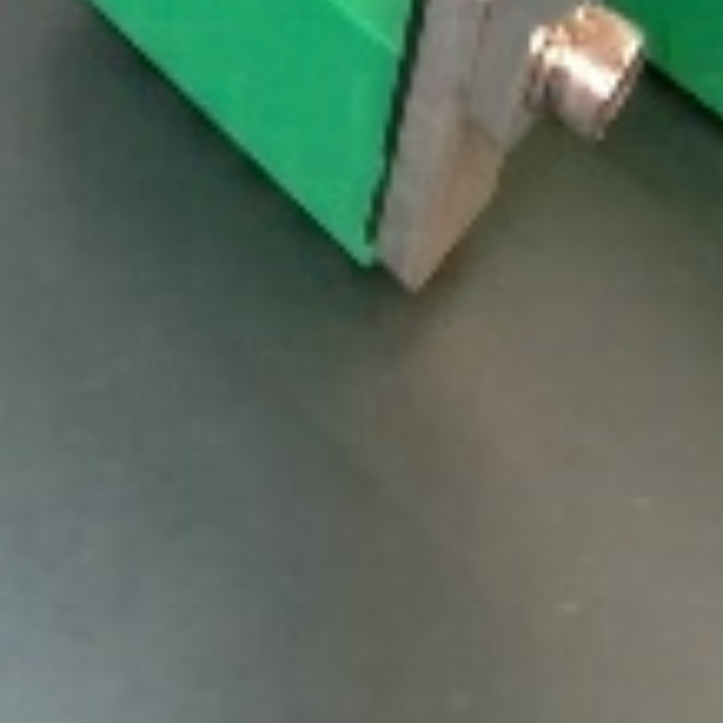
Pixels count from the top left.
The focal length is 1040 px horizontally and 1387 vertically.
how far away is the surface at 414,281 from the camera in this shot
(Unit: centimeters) 13.6
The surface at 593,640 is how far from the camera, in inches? 5.0
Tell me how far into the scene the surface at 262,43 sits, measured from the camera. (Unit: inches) 5.5
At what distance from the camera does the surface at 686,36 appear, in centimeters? 16.7
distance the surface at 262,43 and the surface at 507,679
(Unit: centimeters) 6.8
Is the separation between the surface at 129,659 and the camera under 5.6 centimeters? No
